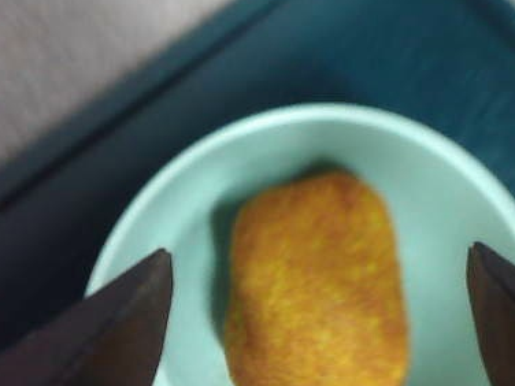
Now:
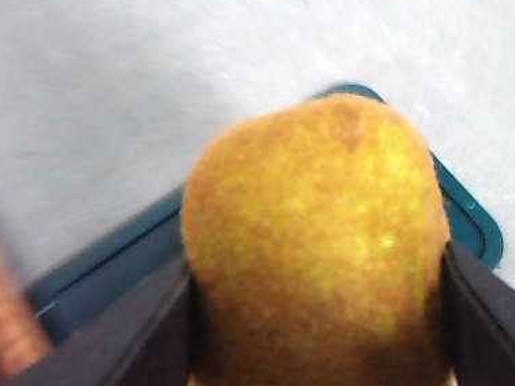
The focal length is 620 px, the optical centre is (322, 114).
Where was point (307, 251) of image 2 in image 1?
moved
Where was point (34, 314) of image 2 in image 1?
out of view
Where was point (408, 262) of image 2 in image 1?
moved
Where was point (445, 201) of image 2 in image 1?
out of view
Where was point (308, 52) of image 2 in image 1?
out of view
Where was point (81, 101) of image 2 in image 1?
out of view
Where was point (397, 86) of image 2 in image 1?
out of view
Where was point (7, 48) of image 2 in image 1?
out of view
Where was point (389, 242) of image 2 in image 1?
moved
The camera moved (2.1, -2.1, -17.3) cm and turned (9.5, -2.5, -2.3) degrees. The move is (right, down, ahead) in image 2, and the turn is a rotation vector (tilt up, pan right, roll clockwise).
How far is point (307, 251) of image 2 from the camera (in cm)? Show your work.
In image 1: it moved, so can't triangulate
Estimated depth ~ 9.9 cm
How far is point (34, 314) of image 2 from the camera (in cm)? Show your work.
In image 1: out of view, so can't triangulate
Estimated depth ~ 34.5 cm
